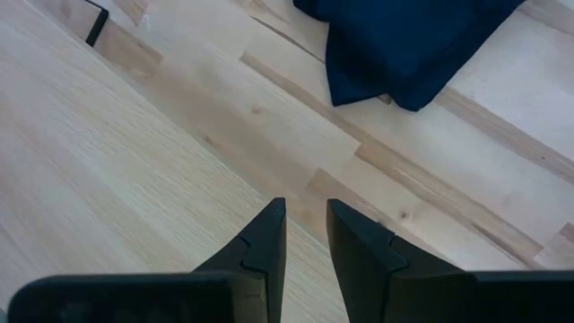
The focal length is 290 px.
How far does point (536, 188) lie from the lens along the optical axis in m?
0.27

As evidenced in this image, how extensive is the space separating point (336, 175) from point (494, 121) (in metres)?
0.15

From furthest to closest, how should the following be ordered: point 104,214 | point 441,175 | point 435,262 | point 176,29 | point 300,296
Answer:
point 176,29
point 441,175
point 104,214
point 300,296
point 435,262

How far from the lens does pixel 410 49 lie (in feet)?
0.83

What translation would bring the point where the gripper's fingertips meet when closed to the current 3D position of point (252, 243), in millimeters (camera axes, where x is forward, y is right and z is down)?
(-40, -18, 1)

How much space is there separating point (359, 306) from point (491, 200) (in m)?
0.26

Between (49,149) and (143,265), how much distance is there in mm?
102

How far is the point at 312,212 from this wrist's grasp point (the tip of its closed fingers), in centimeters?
20.3

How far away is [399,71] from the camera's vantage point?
255 mm

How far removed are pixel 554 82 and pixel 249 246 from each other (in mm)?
320

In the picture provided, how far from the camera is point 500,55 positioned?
10.22 inches

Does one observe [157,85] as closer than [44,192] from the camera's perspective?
No

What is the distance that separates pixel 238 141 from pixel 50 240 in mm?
182

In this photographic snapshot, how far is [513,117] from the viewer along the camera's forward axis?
0.862ft

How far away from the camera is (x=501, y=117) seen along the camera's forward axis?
26.4cm

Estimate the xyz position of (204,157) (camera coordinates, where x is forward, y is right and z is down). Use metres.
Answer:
(0.169, -0.047, -0.002)

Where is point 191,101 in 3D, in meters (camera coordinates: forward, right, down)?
(0.332, -0.107, -0.067)

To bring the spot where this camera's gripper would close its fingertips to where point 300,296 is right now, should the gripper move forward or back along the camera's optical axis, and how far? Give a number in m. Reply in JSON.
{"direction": "forward", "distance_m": 0.051}

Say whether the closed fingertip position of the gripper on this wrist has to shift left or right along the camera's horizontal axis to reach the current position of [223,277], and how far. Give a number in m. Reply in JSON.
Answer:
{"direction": "left", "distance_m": 0.018}

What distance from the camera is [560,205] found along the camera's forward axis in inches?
10.36

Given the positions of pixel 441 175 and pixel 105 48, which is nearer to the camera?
pixel 441 175

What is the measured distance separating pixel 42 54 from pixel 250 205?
172mm

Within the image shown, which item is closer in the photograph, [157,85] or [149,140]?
[149,140]

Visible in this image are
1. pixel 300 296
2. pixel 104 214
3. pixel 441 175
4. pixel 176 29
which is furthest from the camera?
pixel 176 29

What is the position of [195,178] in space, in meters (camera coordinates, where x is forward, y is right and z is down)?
(0.171, -0.053, 0.010)

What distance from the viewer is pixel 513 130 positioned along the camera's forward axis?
0.26 meters

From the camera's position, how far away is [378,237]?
7.5cm
